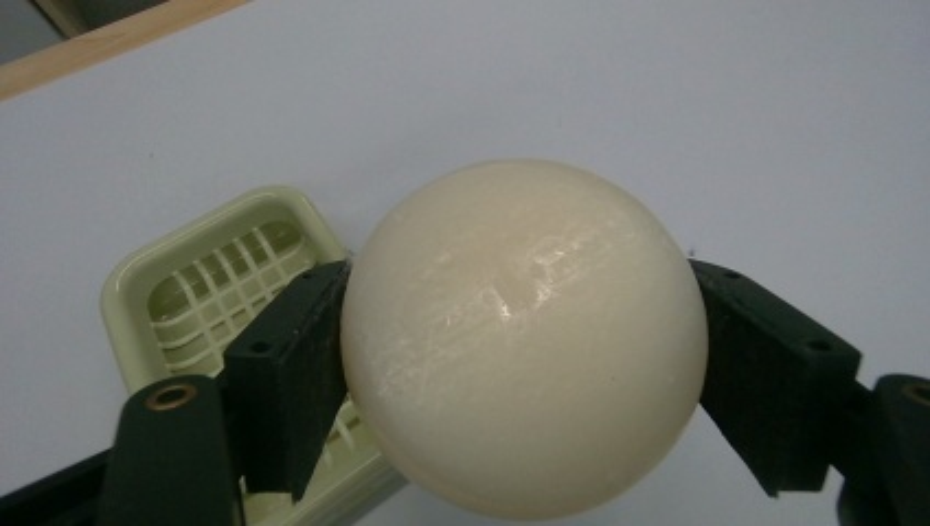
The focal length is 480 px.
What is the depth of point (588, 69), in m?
0.267
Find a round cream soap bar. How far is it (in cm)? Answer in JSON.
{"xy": [525, 325], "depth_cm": 7.1}
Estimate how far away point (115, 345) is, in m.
0.164
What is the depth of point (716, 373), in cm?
8.4
